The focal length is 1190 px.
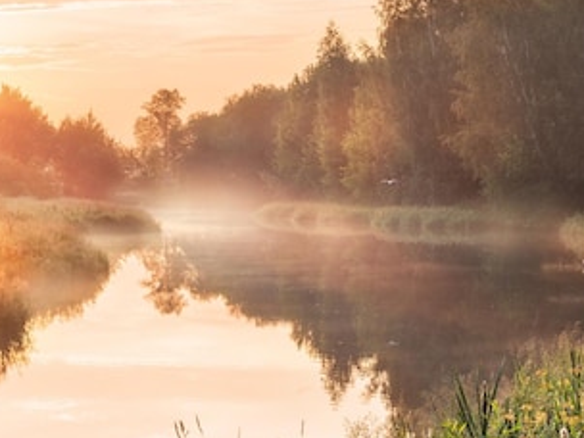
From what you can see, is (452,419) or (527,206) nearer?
(452,419)

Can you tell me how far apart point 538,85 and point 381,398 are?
41.9 m

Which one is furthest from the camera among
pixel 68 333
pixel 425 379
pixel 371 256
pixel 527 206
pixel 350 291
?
pixel 527 206

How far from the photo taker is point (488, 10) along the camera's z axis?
192 ft

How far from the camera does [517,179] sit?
58006 millimetres

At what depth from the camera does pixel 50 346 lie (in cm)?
2341

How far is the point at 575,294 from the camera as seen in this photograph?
29.2 m

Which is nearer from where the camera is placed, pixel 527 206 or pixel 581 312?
pixel 581 312

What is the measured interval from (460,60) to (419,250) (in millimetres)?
17773

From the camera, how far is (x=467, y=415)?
10.7 metres

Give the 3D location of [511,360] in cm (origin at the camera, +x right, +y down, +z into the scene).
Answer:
(356, 228, 1902)

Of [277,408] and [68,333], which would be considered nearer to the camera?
[277,408]

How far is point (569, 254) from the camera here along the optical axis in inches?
1641

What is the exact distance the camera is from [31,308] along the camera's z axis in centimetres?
2765

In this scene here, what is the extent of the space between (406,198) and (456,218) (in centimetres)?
1122

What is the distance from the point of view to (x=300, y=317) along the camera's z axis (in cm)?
2805

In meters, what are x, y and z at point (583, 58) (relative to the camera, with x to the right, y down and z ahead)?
(13.57, -7.48, 55.20)

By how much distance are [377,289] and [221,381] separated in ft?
46.7

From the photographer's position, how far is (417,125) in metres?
68.2

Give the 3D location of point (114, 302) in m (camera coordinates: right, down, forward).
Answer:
(-4.77, 2.25, 32.04)

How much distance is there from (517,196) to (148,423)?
43871 mm

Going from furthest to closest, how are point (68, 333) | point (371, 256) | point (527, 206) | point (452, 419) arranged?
point (527, 206) > point (371, 256) > point (68, 333) > point (452, 419)

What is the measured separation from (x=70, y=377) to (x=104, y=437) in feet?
16.0
